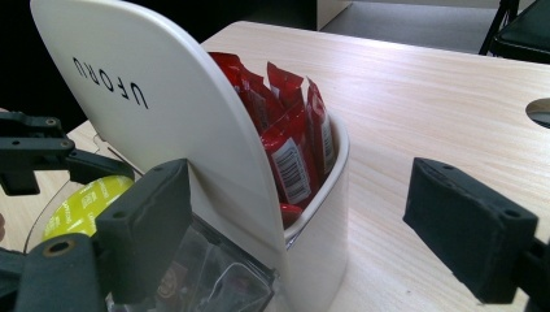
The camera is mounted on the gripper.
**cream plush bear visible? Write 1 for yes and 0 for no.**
0

